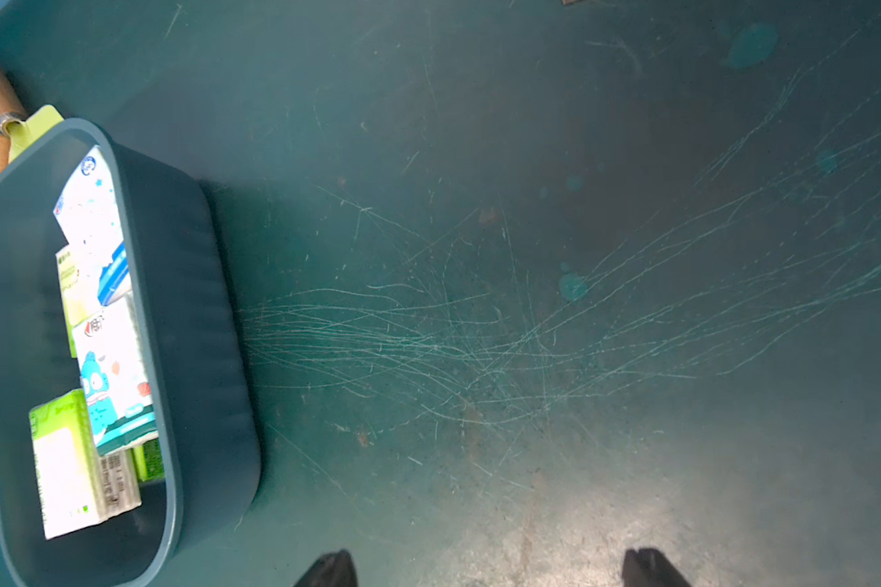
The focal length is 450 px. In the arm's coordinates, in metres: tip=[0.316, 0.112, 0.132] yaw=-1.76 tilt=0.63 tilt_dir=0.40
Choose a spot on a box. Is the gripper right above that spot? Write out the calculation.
Box: pixel (206, 339)
Where the gripper would land: (579, 460)
Offset right in the image ~ -0.210 m
Offset up in the image ~ 0.053 m
Image right, in the arm's axes = (cos(yaw), sin(yaw)) = (cos(-1.76), sin(-1.76)) = (-0.188, -0.982)
Image up, in the arm's axes = (-sin(yaw), cos(yaw)) = (0.982, -0.188)
Move = offset right * image right + offset up * image up = -0.210 * (-0.188, -0.982) + 0.053 * (0.982, -0.188) = (0.092, 0.196) m
New position = tip + move = (0.316, 0.112) + (0.092, 0.196) = (0.408, 0.308) m
Distance to move = sqrt(0.092**2 + 0.196**2) = 0.217 m
Lined up (within 0.02 m)? 0.217 >= 0.02, so no
